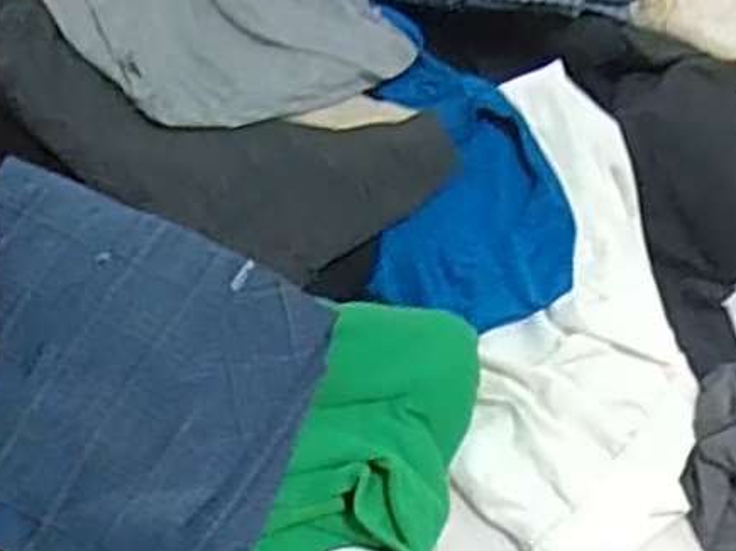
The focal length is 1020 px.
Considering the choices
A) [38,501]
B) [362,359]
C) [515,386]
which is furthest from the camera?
[515,386]

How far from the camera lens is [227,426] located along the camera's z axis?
1.940 feet

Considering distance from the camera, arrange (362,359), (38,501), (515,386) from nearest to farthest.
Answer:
(38,501)
(362,359)
(515,386)

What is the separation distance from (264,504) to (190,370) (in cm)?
8.9

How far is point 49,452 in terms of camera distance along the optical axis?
57.6 centimetres

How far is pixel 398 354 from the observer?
67.4 centimetres

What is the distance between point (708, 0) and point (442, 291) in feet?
1.682

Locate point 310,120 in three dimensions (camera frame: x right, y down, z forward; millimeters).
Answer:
(-42, -111, 735)

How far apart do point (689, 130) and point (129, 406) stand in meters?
0.503

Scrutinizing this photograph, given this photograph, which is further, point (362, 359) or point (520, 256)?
point (520, 256)

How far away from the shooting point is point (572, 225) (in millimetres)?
781

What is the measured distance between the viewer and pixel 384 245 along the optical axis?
2.458 ft

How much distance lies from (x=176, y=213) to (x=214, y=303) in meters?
0.090

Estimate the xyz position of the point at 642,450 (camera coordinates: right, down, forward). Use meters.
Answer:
(0.193, 0.124, 0.729)

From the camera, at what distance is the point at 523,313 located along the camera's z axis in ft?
2.513

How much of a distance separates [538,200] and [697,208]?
152 mm

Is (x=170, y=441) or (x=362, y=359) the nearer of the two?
(x=170, y=441)

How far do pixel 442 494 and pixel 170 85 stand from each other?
0.334 meters

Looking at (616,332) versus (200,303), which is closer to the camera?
(200,303)

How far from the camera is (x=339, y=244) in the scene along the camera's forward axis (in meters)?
0.724

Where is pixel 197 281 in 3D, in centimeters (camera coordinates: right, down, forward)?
(-10.2, 0.4, 60.8)

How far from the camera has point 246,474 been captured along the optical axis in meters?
0.592

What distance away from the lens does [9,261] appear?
60.1cm
